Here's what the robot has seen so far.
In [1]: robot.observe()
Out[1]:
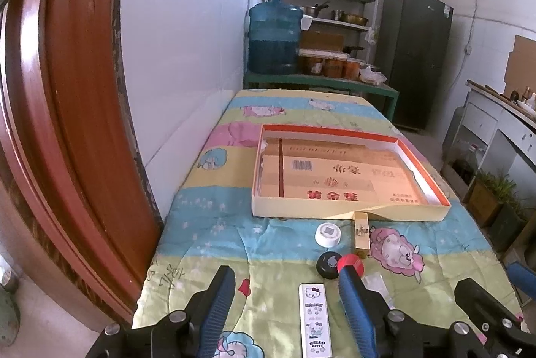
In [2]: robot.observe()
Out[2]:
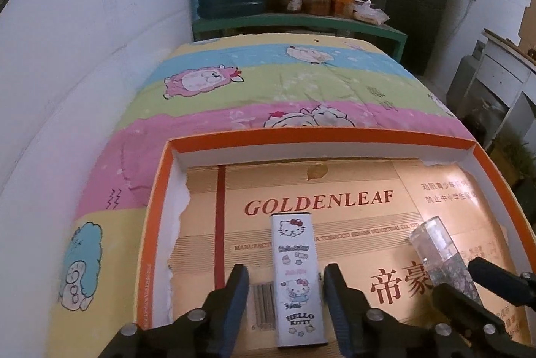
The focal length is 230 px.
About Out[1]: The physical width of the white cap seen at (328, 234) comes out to 0.030 m.
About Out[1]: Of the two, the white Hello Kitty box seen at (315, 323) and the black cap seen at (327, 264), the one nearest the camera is the white Hello Kitty box.
